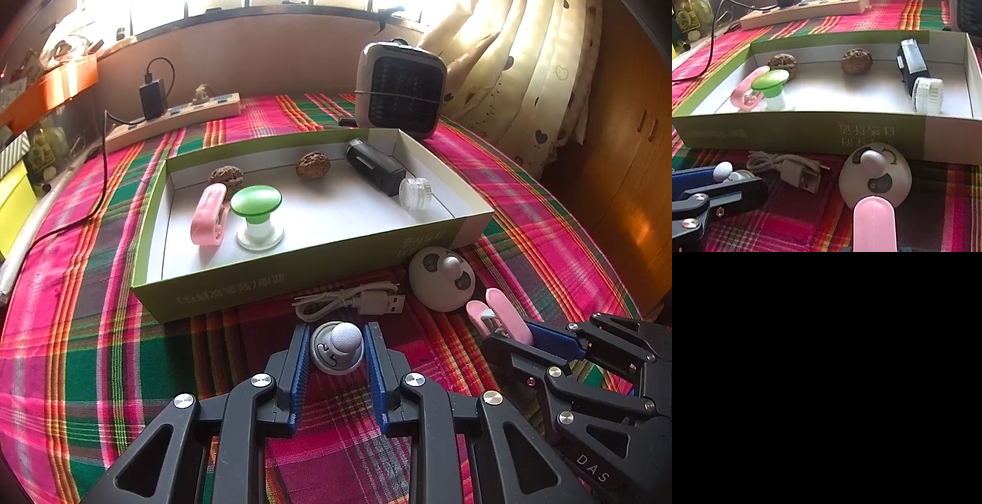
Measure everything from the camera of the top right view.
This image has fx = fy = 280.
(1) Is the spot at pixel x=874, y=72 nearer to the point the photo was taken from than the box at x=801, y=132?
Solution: Nope
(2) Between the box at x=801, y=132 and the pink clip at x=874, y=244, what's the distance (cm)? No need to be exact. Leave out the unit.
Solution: 9
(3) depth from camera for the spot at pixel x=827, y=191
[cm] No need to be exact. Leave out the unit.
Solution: 16
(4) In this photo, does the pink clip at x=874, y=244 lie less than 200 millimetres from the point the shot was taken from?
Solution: Yep
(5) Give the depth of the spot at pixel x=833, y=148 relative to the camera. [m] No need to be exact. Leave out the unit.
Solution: 0.18
